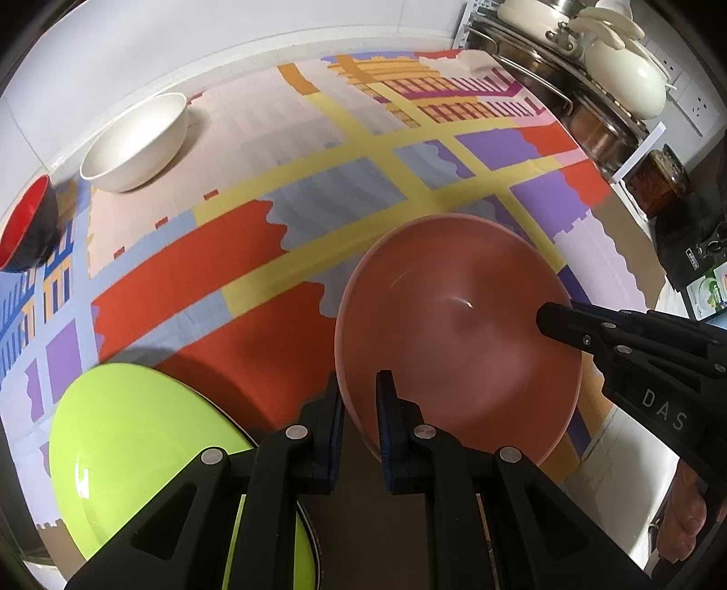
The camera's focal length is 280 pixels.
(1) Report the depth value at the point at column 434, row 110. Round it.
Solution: 26 cm
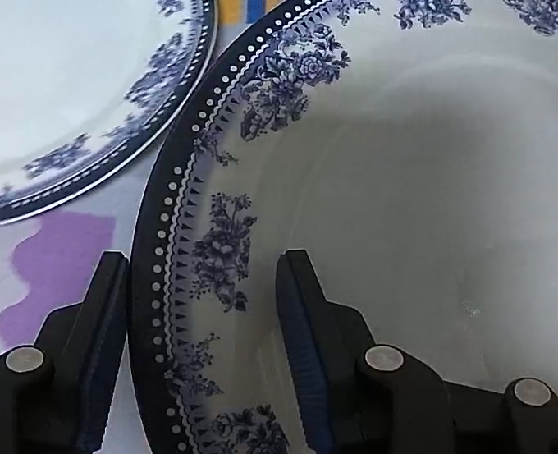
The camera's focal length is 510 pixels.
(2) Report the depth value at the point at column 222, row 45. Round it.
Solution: 22 cm
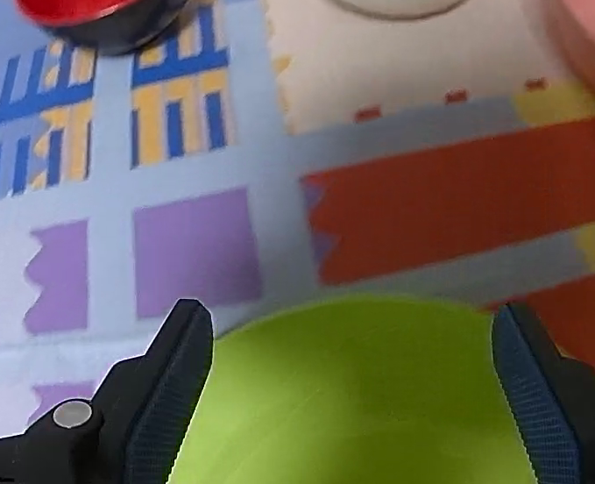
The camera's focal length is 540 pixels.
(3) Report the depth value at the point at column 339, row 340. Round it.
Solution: 21 cm
